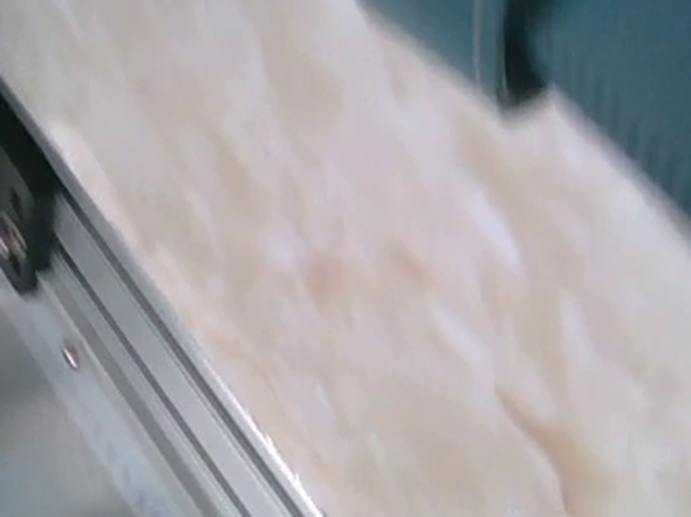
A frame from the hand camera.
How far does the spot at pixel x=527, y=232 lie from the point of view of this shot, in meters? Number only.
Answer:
0.132
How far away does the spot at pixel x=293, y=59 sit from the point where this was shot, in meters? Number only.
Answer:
0.161
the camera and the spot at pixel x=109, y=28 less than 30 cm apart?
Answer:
yes
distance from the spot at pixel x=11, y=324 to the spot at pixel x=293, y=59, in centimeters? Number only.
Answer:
27.2
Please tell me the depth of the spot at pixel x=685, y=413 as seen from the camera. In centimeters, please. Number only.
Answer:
12.1
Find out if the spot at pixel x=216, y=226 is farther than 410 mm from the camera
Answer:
no
